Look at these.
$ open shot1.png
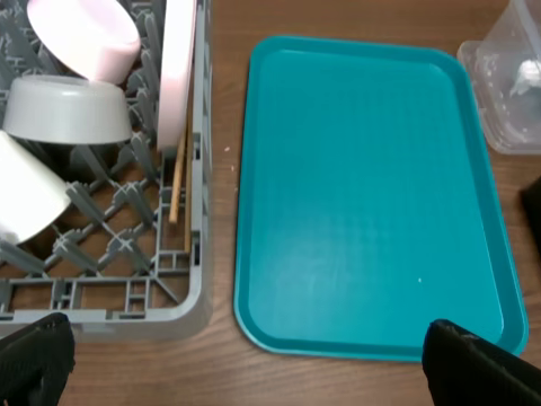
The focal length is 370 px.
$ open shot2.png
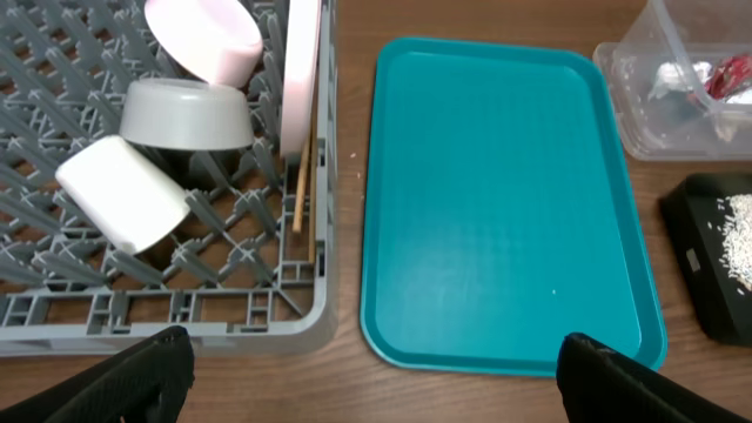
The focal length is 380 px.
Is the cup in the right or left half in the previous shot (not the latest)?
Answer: left
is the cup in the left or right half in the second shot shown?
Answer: left
